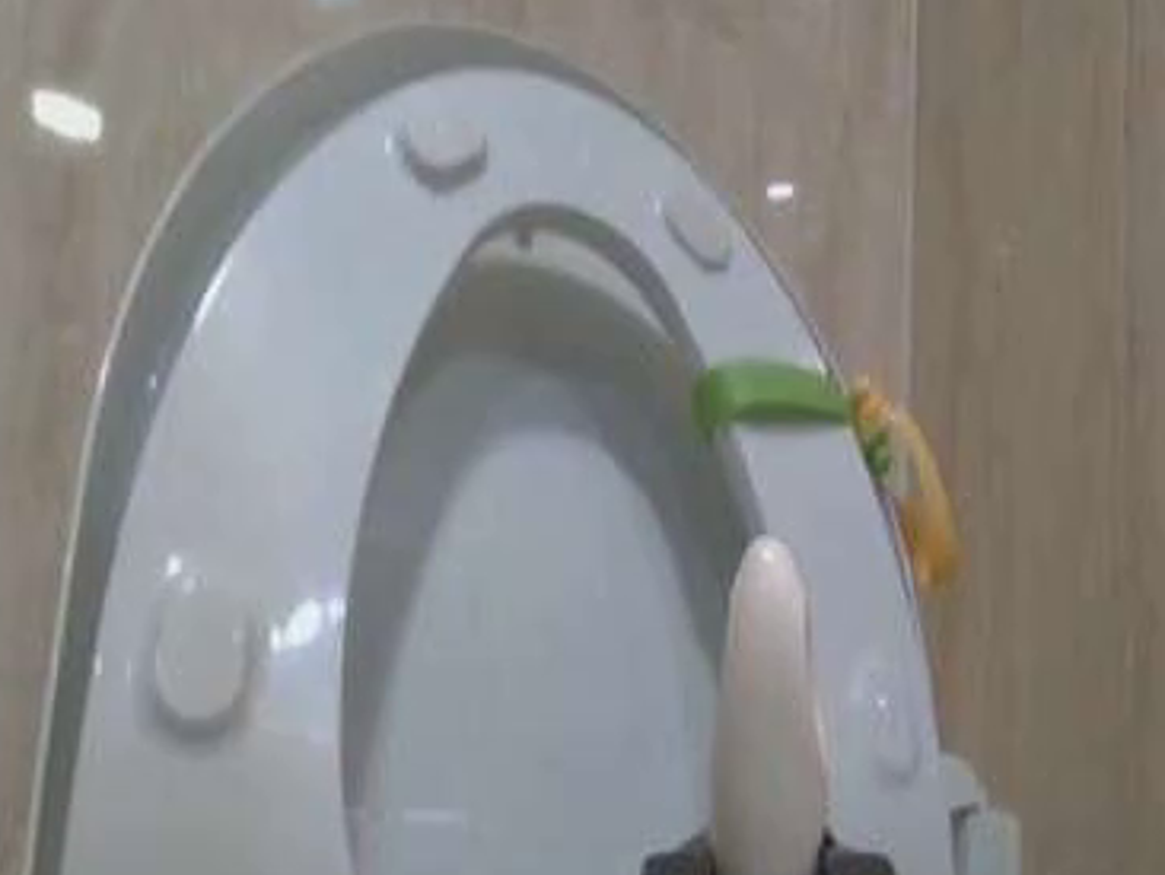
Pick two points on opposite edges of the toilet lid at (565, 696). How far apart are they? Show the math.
True span ≈ 35.6 cm
Opposite edges: (60, 651), (932, 730)
Apparent span = √((932 − 60)² + (730 − 651)²) = 876 px
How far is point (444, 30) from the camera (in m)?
0.548
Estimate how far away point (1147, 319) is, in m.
0.805
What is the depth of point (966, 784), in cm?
84.3
